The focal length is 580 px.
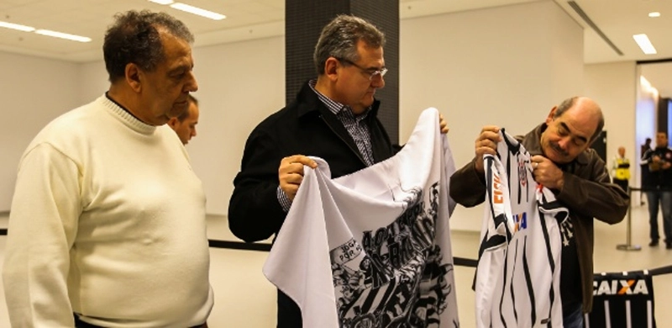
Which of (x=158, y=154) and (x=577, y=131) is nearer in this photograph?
(x=158, y=154)

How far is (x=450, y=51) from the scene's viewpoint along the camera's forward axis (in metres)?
8.66

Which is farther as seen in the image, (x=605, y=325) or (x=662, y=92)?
(x=662, y=92)

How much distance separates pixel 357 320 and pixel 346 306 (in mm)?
57

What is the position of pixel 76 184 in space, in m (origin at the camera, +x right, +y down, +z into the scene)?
(-0.61, 0.05, 1.36)

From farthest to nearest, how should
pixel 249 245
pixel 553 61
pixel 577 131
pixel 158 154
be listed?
1. pixel 553 61
2. pixel 249 245
3. pixel 577 131
4. pixel 158 154

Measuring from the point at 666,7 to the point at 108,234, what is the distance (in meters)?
9.05

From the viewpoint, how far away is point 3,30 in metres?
10.4

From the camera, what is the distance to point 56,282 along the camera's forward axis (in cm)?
131

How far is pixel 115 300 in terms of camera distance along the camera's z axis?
1.44 m

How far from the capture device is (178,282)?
1543 mm

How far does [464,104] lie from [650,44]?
5.31 metres

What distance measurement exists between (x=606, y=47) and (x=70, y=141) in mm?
11979

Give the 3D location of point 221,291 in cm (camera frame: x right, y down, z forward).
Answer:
(-104, 115, 520)

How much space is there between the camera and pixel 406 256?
5.83 ft

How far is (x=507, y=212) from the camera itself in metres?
1.73

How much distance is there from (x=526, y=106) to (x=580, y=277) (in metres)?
6.51

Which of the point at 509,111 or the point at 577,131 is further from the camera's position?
the point at 509,111

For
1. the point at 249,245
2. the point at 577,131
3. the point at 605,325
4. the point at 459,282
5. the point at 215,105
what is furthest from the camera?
the point at 215,105

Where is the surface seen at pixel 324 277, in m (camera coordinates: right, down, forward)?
(-0.03, 0.29, 1.48)

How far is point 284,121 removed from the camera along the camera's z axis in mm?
1752

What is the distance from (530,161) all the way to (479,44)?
683 centimetres

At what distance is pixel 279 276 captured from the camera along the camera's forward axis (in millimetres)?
1511
